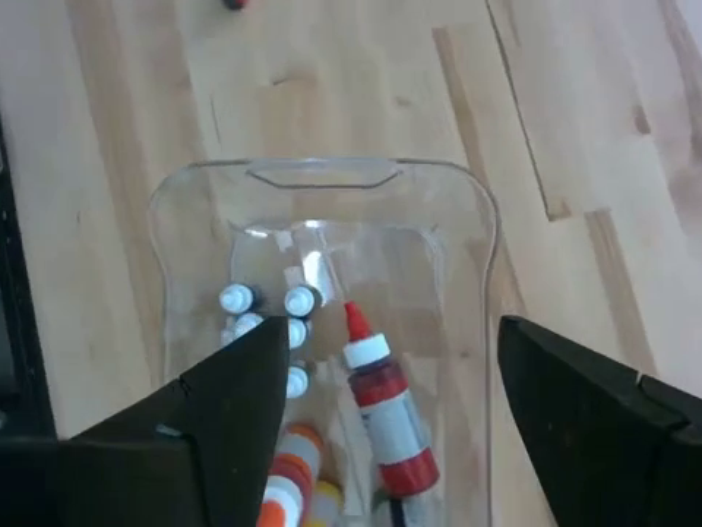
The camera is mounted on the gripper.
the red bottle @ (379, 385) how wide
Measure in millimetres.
~32 mm.
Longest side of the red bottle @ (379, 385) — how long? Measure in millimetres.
~118 mm.
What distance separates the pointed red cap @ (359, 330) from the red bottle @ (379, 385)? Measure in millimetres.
~36 mm.
